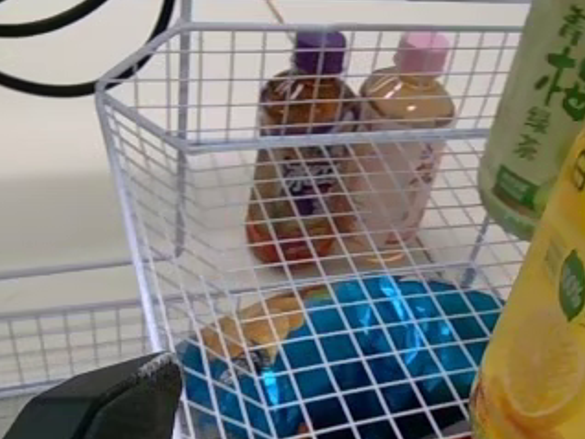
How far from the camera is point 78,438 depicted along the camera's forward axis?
7.0 centimetres

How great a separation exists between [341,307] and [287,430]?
5.6 centimetres

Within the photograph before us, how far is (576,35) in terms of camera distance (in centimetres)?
23.3

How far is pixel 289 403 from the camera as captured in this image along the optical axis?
279mm

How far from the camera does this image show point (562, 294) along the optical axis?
169 mm

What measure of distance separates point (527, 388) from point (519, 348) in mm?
11

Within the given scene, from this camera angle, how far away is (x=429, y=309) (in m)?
0.312

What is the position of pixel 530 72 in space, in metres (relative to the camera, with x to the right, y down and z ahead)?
(0.085, -0.053, 0.258)

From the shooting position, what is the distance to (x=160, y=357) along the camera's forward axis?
3.84 inches

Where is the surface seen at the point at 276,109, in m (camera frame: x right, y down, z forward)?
(-0.009, -0.062, 0.429)

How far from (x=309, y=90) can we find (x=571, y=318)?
0.958ft

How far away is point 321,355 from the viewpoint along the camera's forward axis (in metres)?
0.289

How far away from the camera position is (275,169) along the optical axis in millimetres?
436

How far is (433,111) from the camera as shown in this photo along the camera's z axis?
1.462 feet

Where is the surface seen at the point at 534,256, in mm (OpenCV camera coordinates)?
(64, 10, 187)

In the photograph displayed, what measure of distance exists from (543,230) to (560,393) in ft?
0.141
